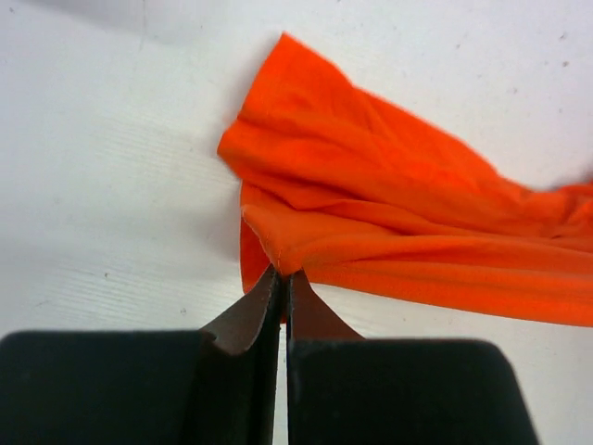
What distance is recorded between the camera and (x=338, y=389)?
31 mm

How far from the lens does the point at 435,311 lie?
336mm

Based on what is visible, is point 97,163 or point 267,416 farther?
point 97,163

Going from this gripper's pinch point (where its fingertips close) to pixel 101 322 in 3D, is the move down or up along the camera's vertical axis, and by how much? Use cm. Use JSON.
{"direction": "down", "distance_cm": 4.7}

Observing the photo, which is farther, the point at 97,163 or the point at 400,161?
the point at 400,161

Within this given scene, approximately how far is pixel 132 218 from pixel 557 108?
1.369 ft

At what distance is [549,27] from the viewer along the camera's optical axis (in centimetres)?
36.2

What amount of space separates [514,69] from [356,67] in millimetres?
169

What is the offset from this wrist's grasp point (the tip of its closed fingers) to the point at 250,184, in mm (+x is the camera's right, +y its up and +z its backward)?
(-32, 57, -132)

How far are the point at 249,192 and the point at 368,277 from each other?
11.2 centimetres

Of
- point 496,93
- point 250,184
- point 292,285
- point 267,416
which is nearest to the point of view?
point 267,416

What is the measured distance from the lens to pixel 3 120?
0.805ft

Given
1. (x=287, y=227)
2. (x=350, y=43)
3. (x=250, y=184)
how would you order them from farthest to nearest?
(x=350, y=43), (x=250, y=184), (x=287, y=227)

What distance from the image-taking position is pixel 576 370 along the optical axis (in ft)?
1.253

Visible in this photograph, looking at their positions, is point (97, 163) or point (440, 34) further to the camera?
point (440, 34)

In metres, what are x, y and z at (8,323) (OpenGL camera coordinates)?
(-0.204, -0.068, -0.248)

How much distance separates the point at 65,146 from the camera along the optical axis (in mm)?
255

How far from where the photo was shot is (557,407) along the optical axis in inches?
14.81

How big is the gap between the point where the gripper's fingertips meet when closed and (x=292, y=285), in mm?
32

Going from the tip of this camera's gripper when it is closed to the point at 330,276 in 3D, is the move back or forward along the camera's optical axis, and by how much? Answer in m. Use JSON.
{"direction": "forward", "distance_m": 0.122}

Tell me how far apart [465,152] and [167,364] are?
13.62 inches

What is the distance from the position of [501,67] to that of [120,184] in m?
0.360

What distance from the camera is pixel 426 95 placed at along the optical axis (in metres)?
0.327

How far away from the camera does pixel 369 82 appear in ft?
1.026

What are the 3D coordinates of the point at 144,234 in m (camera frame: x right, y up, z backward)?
(-0.119, -0.006, -0.270)

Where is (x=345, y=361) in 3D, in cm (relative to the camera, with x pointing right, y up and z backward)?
(0.4, -1.2, -3.3)

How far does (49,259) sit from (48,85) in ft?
0.401
